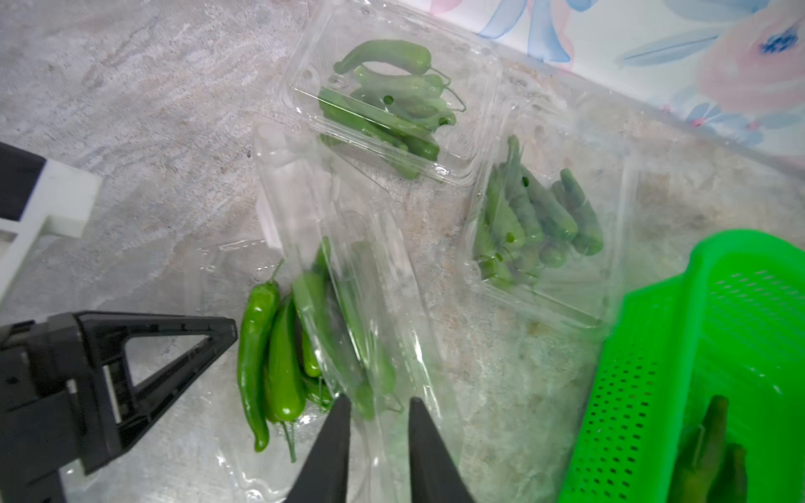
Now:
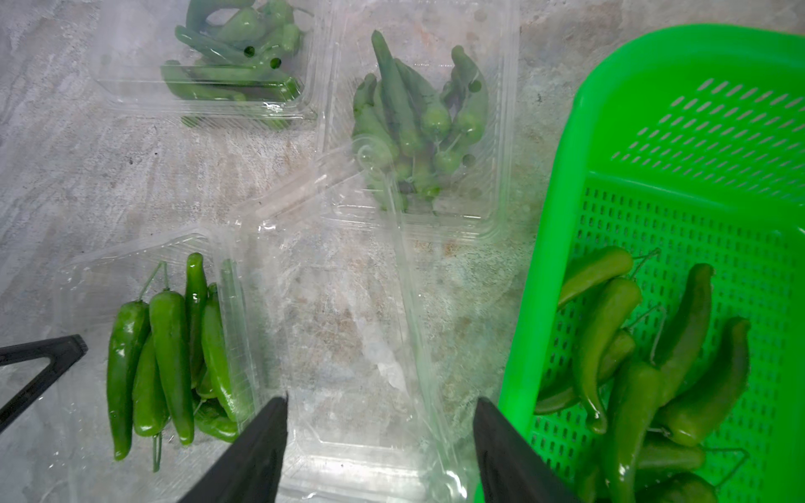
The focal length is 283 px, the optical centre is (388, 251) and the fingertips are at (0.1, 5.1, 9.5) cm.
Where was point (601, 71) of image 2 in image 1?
[719, 239]
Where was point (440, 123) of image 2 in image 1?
[570, 231]
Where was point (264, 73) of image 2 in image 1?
[421, 133]
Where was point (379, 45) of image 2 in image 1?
[514, 148]
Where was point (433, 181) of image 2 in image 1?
[539, 269]
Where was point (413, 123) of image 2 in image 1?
[538, 221]
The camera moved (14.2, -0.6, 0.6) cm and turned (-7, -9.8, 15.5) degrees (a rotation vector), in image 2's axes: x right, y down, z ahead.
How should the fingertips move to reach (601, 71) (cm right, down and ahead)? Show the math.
In image 1: (719, 239)
Lens distortion: small
Without the rotation = (719, 239) rotated by (7, 9.8, -15.5) degrees = (854, 71)
Disparity in x = 854 - 601 = 253 px
Pixels from centre = 854 - 388 = 466 px
Depth = (focal length * move right - pixels from centre * move ahead) / disparity = (283 * 14.2 - 466 * 0.6) / 253 = (4018.6 - 279.6) / 253 = 3739 / 253 = 14.8 cm
Right of the camera ≈ 11.2 cm
Down from the camera ≈ -8.8 cm
Offset = (right, down, depth) - fingertips = (11.2, -8.8, 14.8) - (0.1, 5.1, 9.5) = (11.1, -13.9, 5.3) cm
Between the fingers? no
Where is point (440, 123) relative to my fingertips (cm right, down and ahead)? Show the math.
In image 1: (570, 231)
Lens distortion: small
Without the rotation = (570, 231) rotated by (7, 9.8, -15.5) degrees = (634, 127)
Disparity in x = 634 - 440 = 194 px
Pixels from centre = 634 - 388 = 246 px
Depth = (focal length * move right - pixels from centre * move ahead) / disparity = (283 * 14.2 - 246 * 0.6) / 194 = (4018.6 - 147.6) / 194 = 3871 / 194 = 20.0 cm
Right of the camera ≈ 3.7 cm
Down from the camera ≈ -8.4 cm
Offset = (right, down, depth) - fingertips = (3.7, -8.4, 20.0) - (0.1, 5.1, 9.5) = (3.6, -13.5, 10.5) cm
Between the fingers? no
